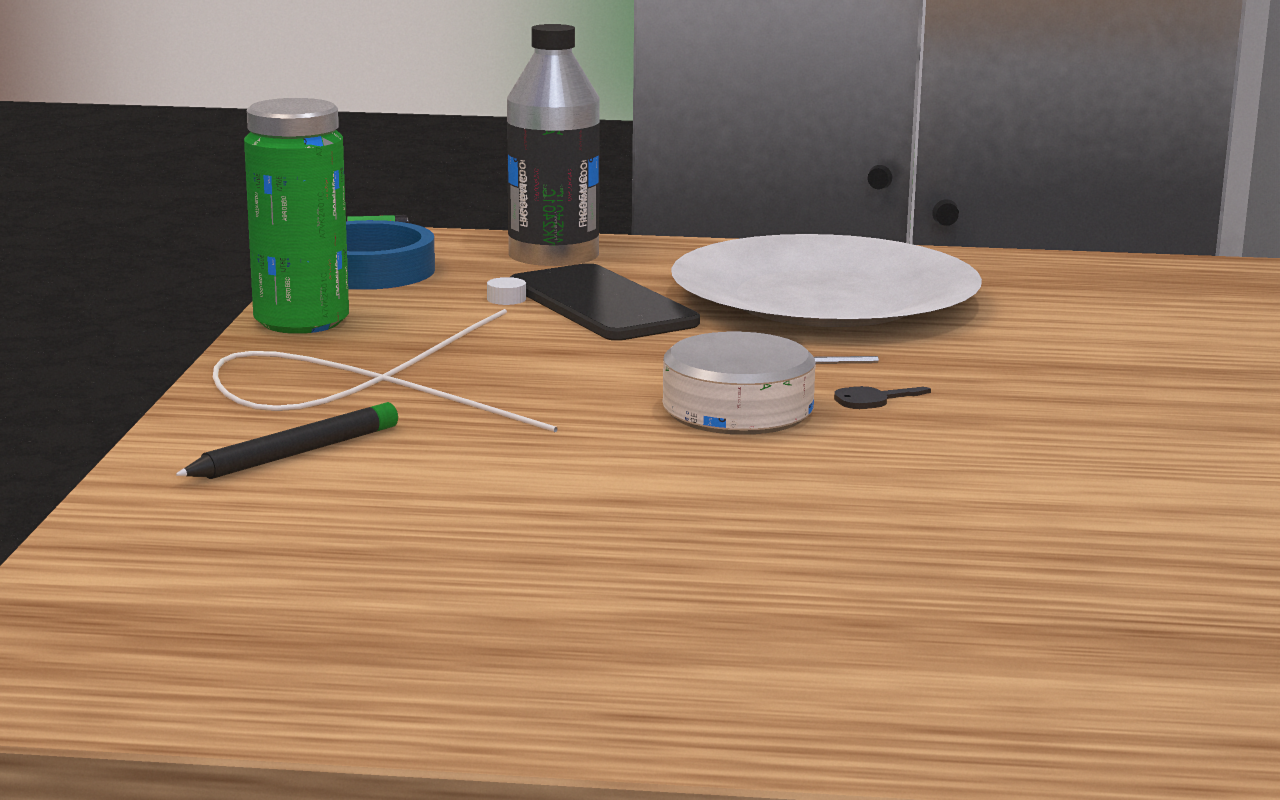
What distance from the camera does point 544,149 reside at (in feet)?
4.697

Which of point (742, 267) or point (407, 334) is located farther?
point (742, 267)

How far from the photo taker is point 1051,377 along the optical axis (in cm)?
124.0

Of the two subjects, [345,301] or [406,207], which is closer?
[345,301]

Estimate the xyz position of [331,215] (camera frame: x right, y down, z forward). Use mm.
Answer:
(-190, -114, 1285)

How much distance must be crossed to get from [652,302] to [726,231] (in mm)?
1083

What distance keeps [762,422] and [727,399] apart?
0.024 metres

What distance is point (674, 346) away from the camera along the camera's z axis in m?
1.174

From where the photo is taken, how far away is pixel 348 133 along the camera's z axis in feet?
18.576

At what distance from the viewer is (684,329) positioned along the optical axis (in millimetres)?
1321

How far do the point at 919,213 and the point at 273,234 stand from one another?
104.6 centimetres

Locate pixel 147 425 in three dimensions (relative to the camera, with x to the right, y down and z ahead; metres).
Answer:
(-0.270, 0.014, 1.144)

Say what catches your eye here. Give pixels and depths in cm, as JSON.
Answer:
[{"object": "phone", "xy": [606, 302], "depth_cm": 134.8}]

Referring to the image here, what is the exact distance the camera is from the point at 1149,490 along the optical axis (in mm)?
1070

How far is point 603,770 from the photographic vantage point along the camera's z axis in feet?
2.596

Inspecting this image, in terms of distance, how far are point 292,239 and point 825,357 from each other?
0.334 m

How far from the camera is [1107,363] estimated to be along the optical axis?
4.157 feet

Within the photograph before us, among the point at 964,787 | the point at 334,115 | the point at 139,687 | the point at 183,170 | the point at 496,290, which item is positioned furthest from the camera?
the point at 183,170
